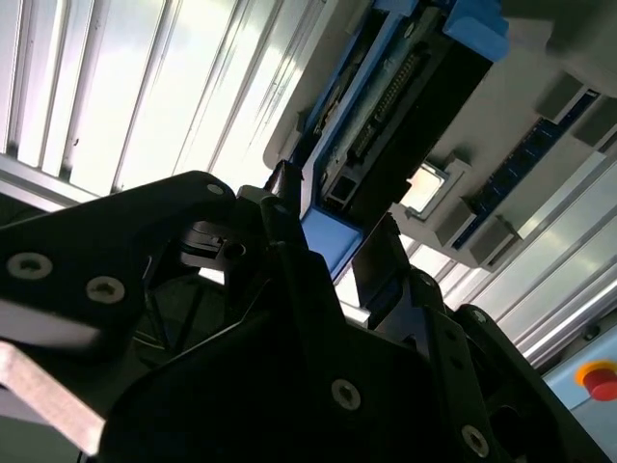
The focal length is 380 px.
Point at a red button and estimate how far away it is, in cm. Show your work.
Position in the image: (601, 381)
Edge pixels: (600, 368), (600, 400)
Span in pixels = 400 - 368 = 32 px
Real span: about 2.8 cm
Depth = focal length * real span / span in pixels = 380 * 2.8 / 32 = 33.2 cm
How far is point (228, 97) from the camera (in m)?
0.267
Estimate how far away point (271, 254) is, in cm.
9.3
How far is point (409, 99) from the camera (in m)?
0.113
